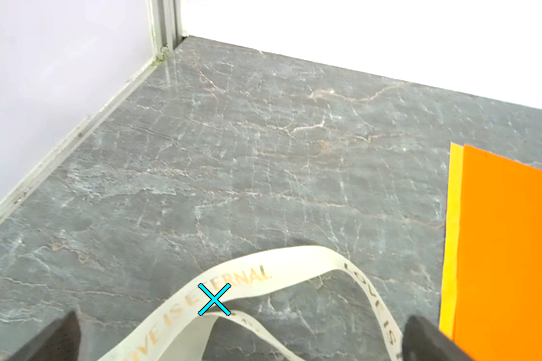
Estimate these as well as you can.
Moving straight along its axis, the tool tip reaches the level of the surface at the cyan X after 0.08 m.
